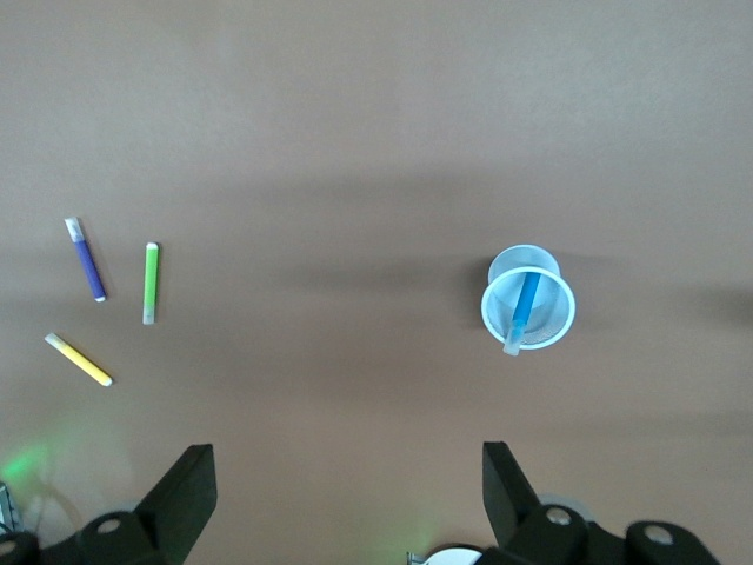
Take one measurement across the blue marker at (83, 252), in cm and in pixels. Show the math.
Actual size ≈ 13.2 cm
Opposite edges: (70, 218), (102, 301)
Size in pixels = sqrt((102 - 70)^2 + (301 - 218)^2) = 89 px
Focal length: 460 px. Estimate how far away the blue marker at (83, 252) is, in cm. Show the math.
Depth = focal length * actual size / size in pixels = 460 * 13.2 / 89 = 68.2 cm
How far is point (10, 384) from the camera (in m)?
0.842
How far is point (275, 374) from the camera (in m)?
0.683
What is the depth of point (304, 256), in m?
0.610
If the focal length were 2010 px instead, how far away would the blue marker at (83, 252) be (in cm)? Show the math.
Depth = focal length * actual size / size in pixels = 2010 * 13.2 / 89 = 298.1 cm
